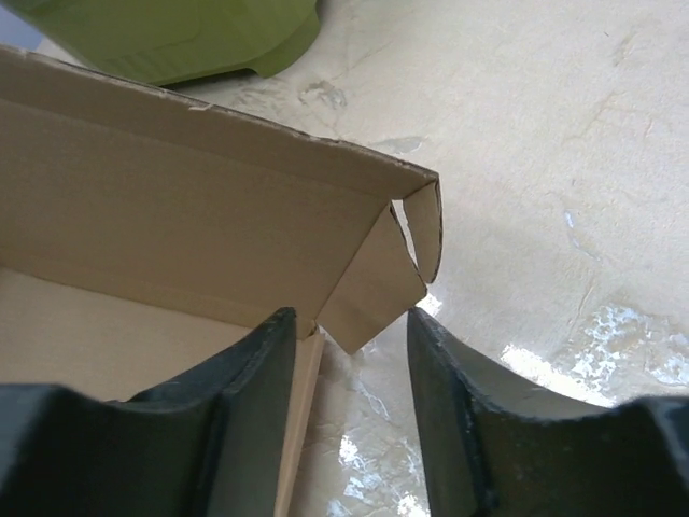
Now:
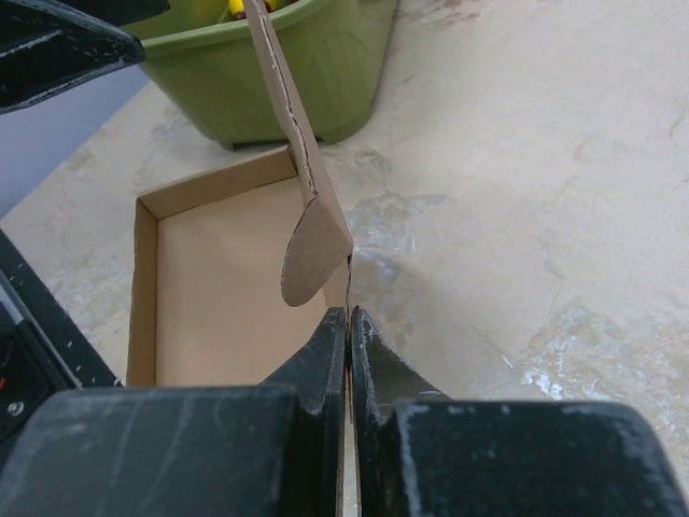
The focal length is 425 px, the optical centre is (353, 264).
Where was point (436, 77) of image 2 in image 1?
out of view
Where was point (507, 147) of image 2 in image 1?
[510, 55]
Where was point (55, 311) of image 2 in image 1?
out of view
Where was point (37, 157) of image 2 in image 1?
out of view
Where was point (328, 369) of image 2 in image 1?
on the gripper
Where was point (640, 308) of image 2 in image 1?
out of view
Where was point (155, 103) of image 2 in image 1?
hidden
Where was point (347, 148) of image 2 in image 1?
[288, 80]
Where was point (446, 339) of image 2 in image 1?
hidden
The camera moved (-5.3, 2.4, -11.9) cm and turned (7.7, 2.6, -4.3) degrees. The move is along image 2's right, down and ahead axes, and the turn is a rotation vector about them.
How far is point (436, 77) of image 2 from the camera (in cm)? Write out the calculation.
In image 1: out of view, so can't triangulate
Depth by eye ≈ 50.1 cm
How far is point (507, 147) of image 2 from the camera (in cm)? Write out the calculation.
In image 1: (510, 55)
Lens distortion: small
With the camera's turn undone = (510, 55) rotated by (-7.7, -2.6, 4.3) degrees = (493, 135)
Disparity in x = 493 - 507 = -14 px
Pixels from centre = 493 - 353 = 140 px
Depth = (focal length · move right - pixels from centre · move ahead) / disparity = (425 · (-5.3) - 140 · (-11.9)) / (-14) = (-2252.5 - (-1666)) / (-14) = -586.5 / (-14) = 41.9 cm
